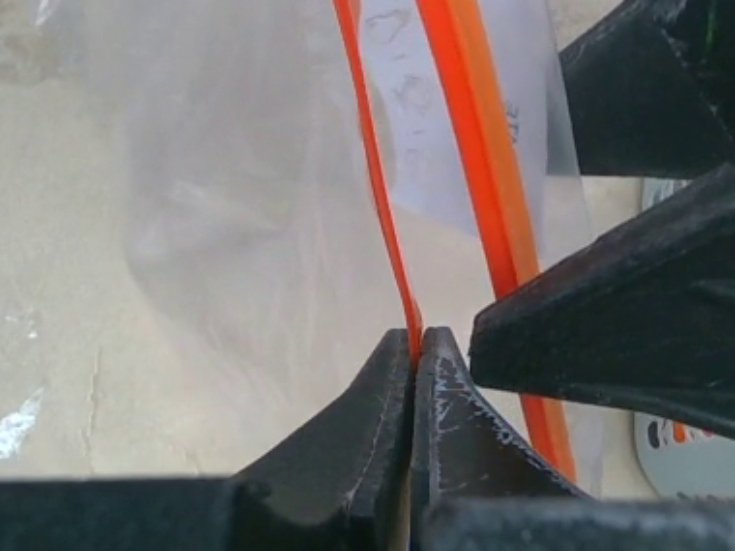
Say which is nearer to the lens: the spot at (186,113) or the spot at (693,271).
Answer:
The spot at (693,271)
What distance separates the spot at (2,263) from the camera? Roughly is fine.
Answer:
34 centimeters
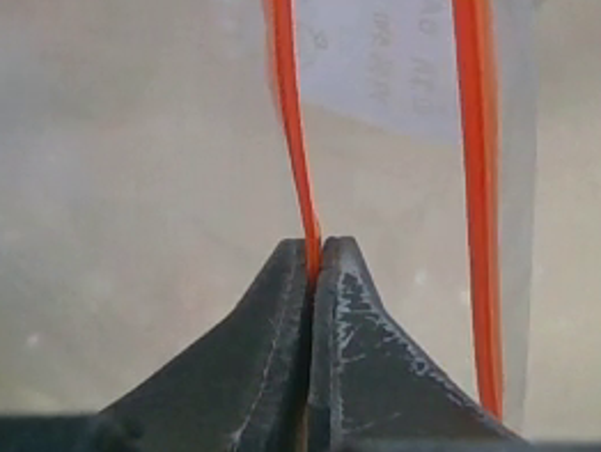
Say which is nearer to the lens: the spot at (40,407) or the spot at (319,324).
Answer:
The spot at (319,324)
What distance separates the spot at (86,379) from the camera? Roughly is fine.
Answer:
35 centimeters
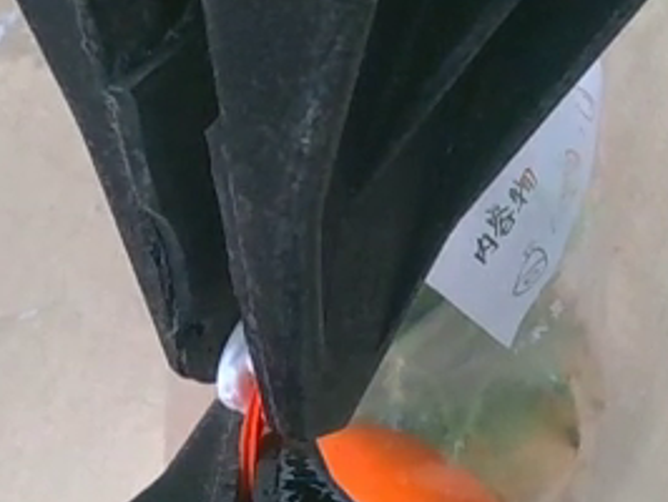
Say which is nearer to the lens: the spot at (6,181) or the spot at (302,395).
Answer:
The spot at (302,395)
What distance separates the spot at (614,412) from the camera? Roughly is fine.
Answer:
33 centimeters
